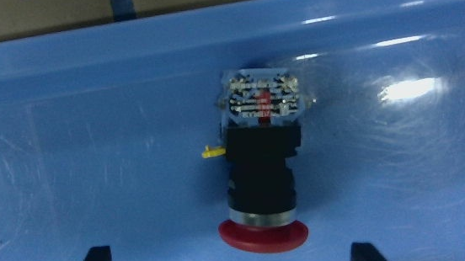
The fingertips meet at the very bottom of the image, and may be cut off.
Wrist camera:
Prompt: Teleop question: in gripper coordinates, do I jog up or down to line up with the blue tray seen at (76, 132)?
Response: Up.

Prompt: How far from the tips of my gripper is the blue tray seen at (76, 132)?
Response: ~8.9 cm.

